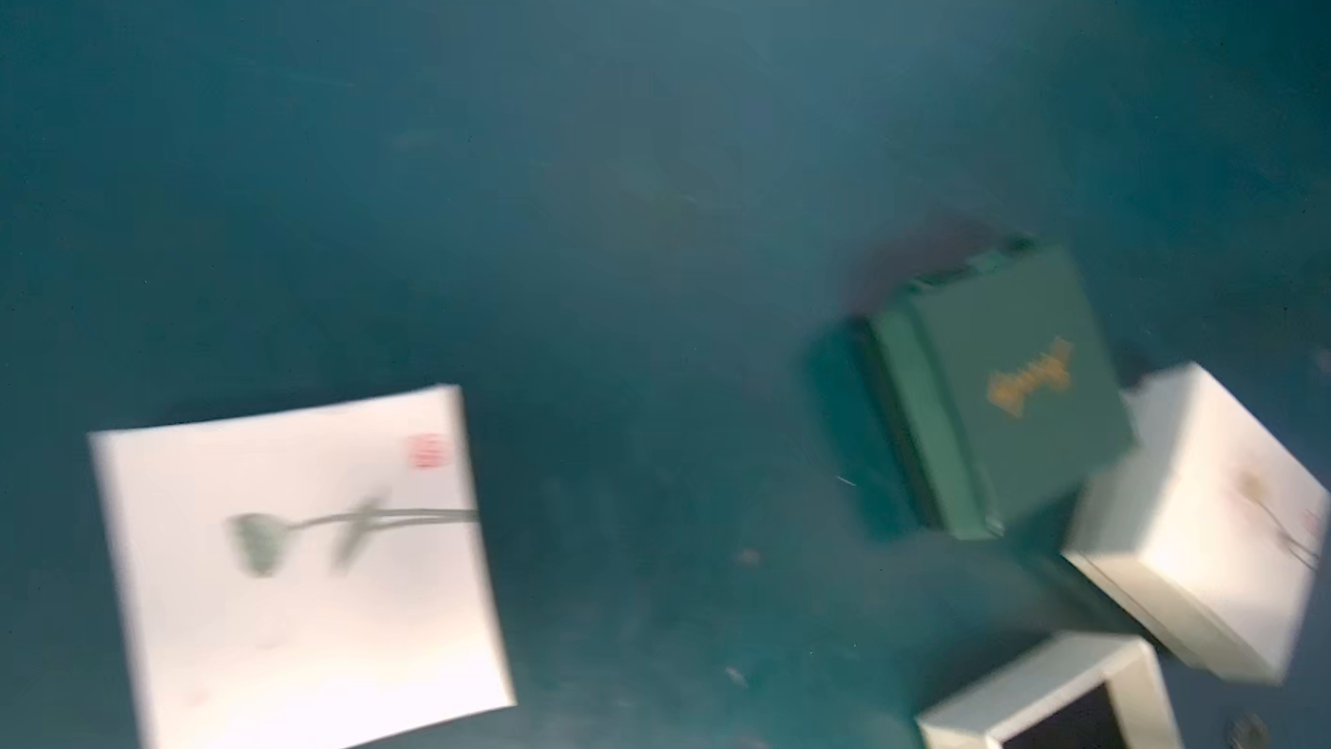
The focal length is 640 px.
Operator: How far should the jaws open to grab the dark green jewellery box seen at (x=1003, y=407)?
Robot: 9 centimetres.
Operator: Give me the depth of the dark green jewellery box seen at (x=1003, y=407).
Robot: 23 centimetres.
